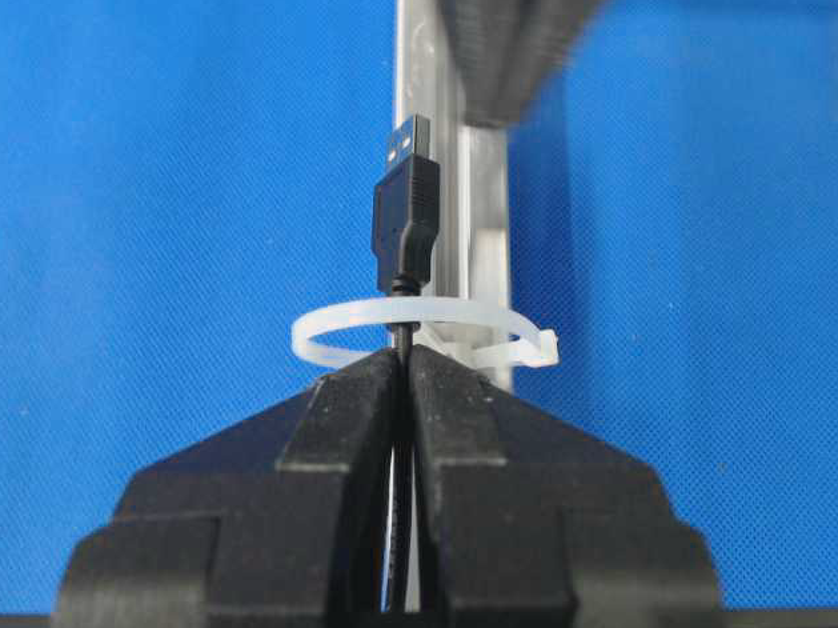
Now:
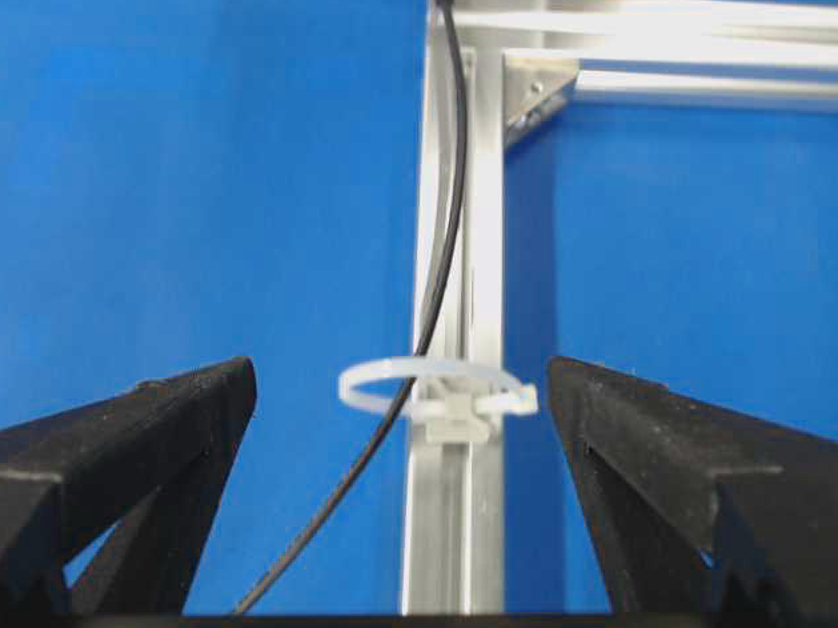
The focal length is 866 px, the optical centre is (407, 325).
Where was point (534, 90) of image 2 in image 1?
out of view
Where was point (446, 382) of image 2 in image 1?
[437, 330]
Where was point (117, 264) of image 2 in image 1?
[25, 194]
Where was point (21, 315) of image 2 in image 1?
out of view
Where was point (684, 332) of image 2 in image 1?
[732, 258]
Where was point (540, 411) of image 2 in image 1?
[560, 360]
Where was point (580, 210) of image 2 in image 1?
[598, 111]
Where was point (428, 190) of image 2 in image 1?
[409, 87]
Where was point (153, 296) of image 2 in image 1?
[71, 233]
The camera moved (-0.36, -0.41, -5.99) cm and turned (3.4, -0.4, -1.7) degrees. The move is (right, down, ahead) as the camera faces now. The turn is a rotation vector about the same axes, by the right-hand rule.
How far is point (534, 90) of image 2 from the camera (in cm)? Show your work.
In image 1: out of view, so can't triangulate
Depth by eye ~ 33.0 cm
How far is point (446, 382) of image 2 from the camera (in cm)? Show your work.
In image 1: (437, 330)
Lens distortion: small
With the camera's turn undone = (437, 330) rotated by (-3.4, 0.4, 1.7) degrees = (442, 382)
Parallax in x = 442 - 446 = -4 px, too small to triangulate
Depth by eye ~ 26.2 cm
